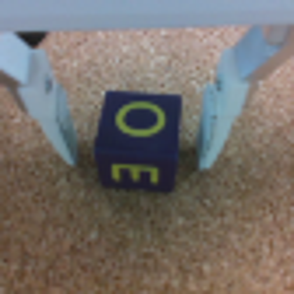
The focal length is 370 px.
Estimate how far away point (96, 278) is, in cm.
15.9
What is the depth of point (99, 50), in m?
0.24
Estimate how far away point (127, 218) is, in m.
0.17
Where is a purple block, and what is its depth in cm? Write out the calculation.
Location: (138, 141)
Edge pixels: (134, 185), (140, 95)
Size in pixels = √((140 − 134)² + (185 − 95)²) = 90 px
Physical size ≈ 4.2 cm
Distance = focal length × physical size ÷ size in pixels = 370 × 4.2 ÷ 90 = 17.3 cm
